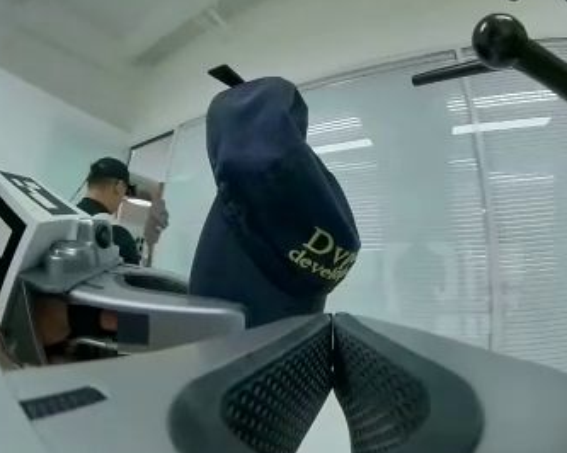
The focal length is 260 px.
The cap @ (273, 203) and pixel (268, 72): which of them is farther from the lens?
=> Pixel (268, 72).
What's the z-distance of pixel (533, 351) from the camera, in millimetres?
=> 689mm.
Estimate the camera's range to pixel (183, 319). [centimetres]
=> 13.8cm.
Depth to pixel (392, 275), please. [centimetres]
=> 104.2cm.
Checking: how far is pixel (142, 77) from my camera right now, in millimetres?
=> 2564mm.
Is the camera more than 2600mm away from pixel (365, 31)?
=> Nope.
